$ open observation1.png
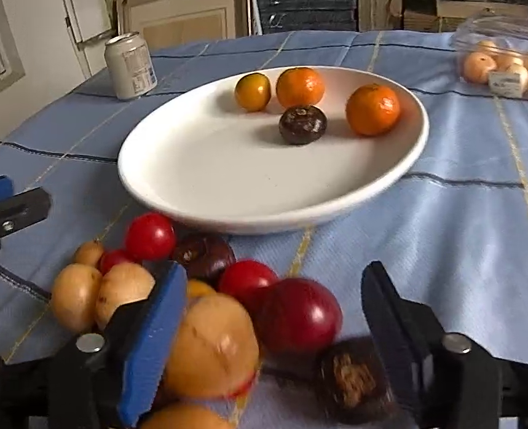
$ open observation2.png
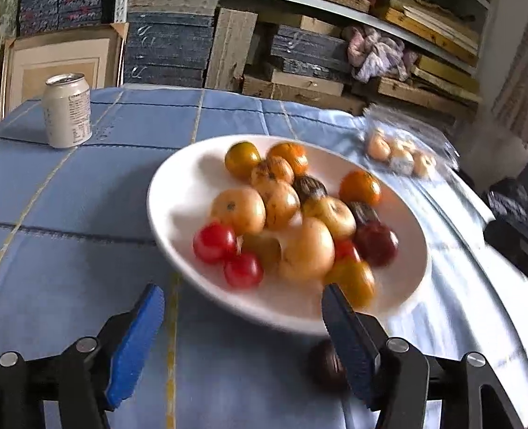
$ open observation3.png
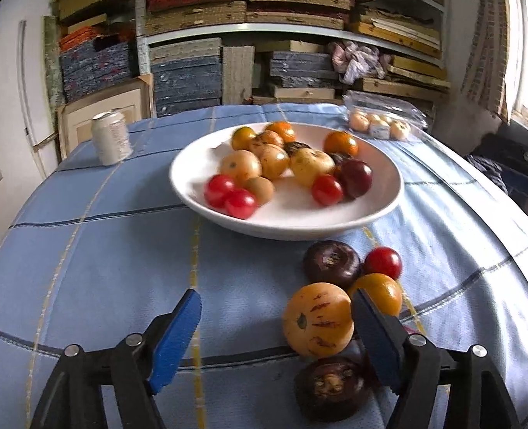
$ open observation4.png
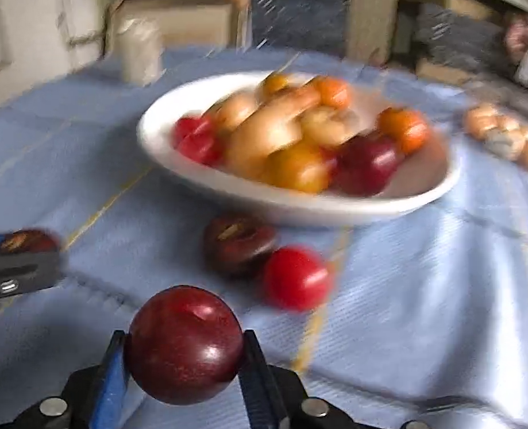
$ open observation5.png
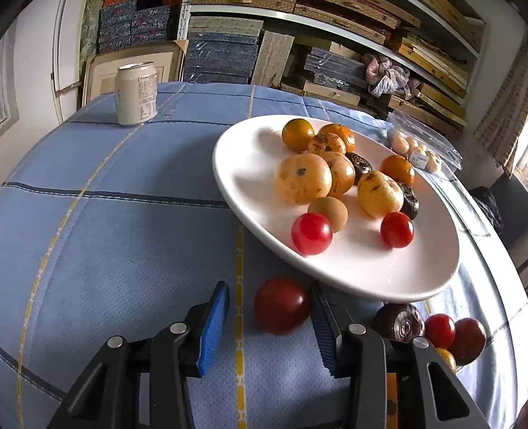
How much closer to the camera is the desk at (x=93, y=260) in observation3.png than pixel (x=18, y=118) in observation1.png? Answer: 99.6 centimetres.
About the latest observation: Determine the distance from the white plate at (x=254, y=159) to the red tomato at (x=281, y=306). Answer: 15.1 centimetres.
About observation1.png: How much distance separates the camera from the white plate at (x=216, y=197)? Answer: 28.4 centimetres.
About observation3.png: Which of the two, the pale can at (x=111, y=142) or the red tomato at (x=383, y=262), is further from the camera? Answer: The pale can.
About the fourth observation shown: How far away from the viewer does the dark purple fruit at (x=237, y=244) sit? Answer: 17.8 centimetres.
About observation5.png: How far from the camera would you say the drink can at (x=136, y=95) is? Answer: 22.7 centimetres.
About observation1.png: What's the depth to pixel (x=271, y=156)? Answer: 31.4 centimetres.
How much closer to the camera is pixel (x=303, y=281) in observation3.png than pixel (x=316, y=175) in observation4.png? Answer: 3.2 centimetres.
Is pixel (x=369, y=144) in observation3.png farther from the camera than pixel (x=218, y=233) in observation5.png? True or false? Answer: True.
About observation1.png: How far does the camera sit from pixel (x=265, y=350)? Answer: 18.8 centimetres.
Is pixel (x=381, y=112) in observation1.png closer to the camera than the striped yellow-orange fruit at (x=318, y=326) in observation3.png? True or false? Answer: False.
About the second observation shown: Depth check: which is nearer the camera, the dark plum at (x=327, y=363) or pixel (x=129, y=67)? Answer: The dark plum at (x=327, y=363).
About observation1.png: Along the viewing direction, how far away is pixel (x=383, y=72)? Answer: 43.5 centimetres.
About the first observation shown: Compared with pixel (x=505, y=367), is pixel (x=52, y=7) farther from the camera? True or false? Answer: True.
